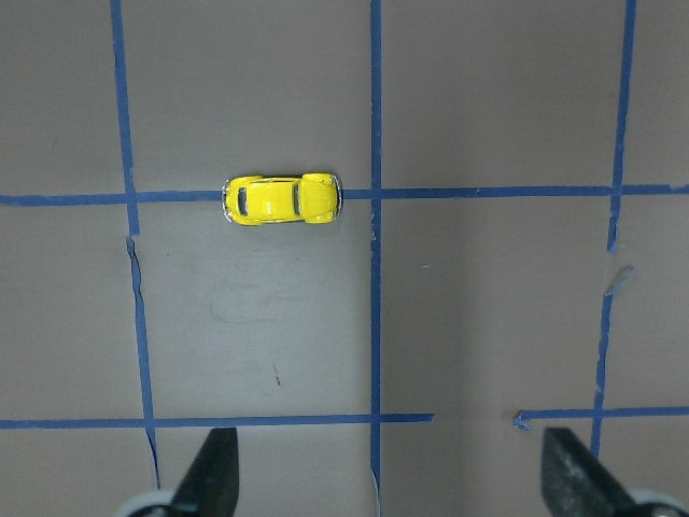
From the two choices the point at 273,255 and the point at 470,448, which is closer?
the point at 273,255

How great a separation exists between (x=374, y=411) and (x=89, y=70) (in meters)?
0.44

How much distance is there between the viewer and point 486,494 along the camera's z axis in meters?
0.56

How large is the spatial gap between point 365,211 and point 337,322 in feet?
0.39

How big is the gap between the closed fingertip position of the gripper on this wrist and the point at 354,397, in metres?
0.38

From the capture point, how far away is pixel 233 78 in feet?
1.56

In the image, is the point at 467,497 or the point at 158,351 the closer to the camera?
the point at 158,351

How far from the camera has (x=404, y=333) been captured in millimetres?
521

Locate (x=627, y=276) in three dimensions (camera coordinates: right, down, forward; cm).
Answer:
(28.9, 1.6, 51.6)

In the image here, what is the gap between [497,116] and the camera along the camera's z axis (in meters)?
0.49

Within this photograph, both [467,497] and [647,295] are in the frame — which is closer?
[647,295]

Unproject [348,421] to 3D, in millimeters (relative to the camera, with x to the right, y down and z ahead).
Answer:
(1, 173, 536)

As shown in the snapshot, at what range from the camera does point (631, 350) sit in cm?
53.0

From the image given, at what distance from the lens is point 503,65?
47.8 centimetres

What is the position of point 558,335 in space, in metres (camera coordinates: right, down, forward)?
(0.222, 0.079, 0.525)

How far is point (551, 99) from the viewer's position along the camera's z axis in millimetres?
485

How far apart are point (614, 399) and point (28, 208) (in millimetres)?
637

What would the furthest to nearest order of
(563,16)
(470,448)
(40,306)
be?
1. (470,448)
2. (40,306)
3. (563,16)

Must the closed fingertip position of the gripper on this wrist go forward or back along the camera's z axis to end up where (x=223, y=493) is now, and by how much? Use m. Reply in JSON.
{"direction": "back", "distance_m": 0.029}

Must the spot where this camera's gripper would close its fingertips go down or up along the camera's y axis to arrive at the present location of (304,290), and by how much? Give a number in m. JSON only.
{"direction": "up", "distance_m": 0.027}

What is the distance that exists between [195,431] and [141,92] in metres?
0.35

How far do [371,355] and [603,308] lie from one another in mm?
247

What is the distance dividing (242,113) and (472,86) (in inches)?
8.75

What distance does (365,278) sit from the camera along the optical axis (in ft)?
1.68

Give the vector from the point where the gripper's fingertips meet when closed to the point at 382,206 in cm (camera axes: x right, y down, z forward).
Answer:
(2.3, -11.2, 33.9)

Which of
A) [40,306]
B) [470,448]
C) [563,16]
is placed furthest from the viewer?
[470,448]

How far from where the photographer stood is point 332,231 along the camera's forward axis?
50.2 centimetres
